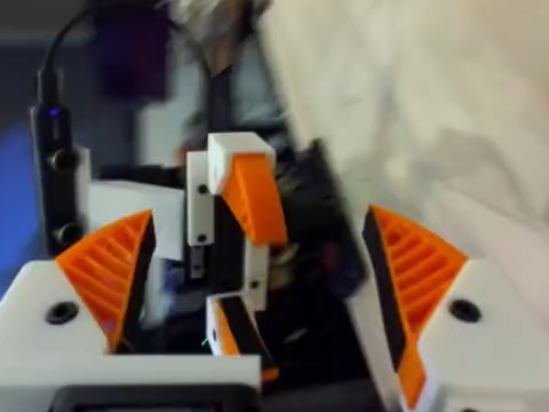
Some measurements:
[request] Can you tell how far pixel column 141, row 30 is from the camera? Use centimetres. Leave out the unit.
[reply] 174.4
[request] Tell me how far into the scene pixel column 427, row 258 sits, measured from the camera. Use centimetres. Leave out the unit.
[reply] 14.3
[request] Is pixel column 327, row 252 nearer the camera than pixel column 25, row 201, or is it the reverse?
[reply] pixel column 327, row 252
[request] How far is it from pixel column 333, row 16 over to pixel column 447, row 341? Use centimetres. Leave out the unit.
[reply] 45.6
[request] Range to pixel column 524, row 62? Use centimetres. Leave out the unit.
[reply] 25.8
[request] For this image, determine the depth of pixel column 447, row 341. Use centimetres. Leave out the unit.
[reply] 10.6
